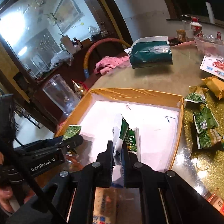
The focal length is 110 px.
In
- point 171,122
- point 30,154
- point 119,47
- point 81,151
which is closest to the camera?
point 30,154

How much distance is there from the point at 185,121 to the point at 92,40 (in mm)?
1305

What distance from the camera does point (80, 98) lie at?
39.9 centimetres

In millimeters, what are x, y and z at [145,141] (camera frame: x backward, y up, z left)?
(-170, -50, -56)

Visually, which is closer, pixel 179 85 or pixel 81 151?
pixel 81 151

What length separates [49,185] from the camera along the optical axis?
4.9 centimetres

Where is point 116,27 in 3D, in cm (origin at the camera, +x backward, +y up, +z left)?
(-114.2, 118.9, -4.2)

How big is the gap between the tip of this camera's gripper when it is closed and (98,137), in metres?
0.093

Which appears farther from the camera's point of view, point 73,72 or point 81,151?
point 73,72

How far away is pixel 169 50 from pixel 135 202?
0.374 metres

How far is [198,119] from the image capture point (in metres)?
0.132

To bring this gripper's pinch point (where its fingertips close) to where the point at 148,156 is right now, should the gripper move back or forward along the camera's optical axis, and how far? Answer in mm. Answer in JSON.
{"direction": "forward", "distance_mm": 23}

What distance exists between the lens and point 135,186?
0.058 m

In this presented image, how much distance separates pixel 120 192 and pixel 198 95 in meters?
0.223

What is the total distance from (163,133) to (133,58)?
9.92 inches

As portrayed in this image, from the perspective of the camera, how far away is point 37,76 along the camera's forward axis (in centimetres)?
90.0

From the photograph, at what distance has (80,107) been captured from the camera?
257 millimetres

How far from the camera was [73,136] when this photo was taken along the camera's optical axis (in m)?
0.169

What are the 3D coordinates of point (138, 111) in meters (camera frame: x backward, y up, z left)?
(-0.213, 0.000, -0.053)

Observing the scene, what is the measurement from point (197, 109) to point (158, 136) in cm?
11.0

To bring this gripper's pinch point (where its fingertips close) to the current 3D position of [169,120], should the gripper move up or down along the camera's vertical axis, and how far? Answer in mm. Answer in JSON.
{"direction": "up", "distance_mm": 27}

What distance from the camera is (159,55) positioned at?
0.884 ft

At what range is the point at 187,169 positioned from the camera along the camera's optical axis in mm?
118

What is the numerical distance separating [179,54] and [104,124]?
0.445 metres

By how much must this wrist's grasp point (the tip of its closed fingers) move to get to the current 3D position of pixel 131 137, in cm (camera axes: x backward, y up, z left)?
(-0.1, 0.9, -1.8)

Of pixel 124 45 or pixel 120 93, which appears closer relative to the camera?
pixel 120 93

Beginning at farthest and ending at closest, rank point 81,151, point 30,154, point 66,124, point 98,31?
point 98,31 → point 66,124 → point 81,151 → point 30,154
